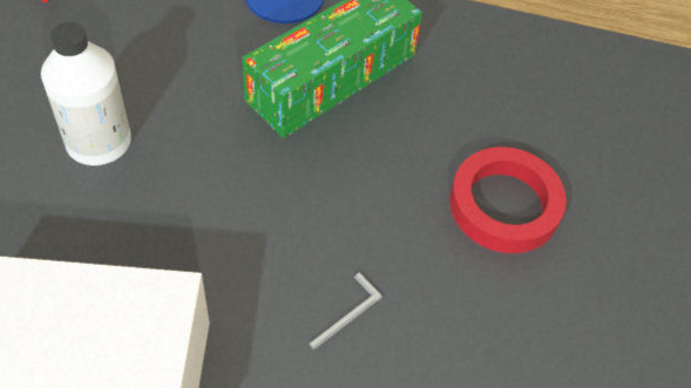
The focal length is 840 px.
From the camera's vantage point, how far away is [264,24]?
96.7cm

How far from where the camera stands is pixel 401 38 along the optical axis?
904 mm

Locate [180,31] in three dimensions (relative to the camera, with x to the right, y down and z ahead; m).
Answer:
(-0.187, -0.185, 0.952)

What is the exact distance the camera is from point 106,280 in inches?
26.29

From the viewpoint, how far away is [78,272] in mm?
670

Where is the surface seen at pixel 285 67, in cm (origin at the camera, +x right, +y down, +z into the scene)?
(-6.0, -12.6, 84.0)

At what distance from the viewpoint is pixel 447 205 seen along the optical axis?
84.2 cm

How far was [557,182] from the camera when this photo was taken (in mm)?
836

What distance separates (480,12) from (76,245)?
0.53 metres

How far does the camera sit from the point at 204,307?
71.5 cm

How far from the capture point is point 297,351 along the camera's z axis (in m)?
0.75

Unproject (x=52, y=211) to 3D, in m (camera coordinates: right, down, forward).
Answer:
(-0.281, 0.017, 0.809)

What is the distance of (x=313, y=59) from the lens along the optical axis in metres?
0.85

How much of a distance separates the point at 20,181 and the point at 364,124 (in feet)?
1.15
